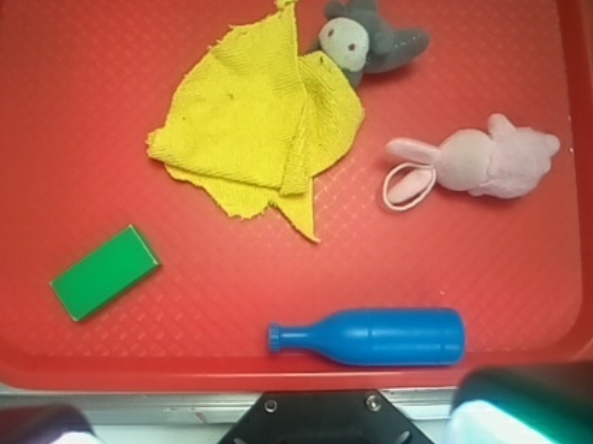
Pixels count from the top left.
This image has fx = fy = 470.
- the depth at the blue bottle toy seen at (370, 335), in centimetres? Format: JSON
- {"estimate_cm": 27}
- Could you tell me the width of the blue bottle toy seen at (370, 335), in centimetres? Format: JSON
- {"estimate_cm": 3}
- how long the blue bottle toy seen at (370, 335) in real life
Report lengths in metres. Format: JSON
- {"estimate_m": 0.11}
